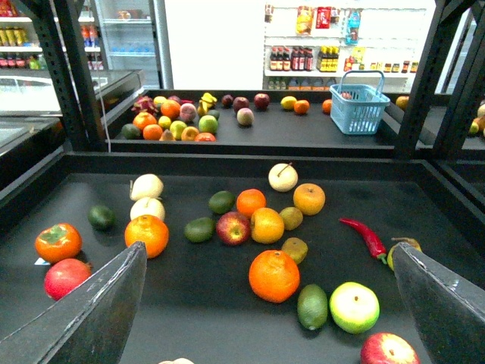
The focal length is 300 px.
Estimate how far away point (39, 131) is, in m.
0.975
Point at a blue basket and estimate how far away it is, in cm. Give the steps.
Position in the image: (360, 108)
Edge pixels: (332, 102), (389, 102)
Size in the image = 389 - 332 = 57 px
Real size ~ 26.6 cm
Depth = focal length * real size / size in the image = 300 * 26.6 / 57 = 140.0 cm
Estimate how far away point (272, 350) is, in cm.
51.1
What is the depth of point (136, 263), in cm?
9.1
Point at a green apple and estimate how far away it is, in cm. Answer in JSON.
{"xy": [354, 307], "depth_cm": 52.6}
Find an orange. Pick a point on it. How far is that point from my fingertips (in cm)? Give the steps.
Where the fingertips would meet: pixel (265, 253), depth ~ 10.0 cm
Orange: pixel (273, 275), depth ~ 56.3 cm
Ahead = object depth - fingertip depth = 56.3 - 10.0 = 46.3 cm
Right of the fingertips ~ 5.0 cm
Down from the fingertips ~ 14.5 cm
Total distance = sqrt(ahead**2 + right**2 + down**2) = sqrt(46.3**2 + 5.0**2 + 14.5**2) = 48.8 cm
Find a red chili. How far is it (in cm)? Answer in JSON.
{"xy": [365, 236], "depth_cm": 73.2}
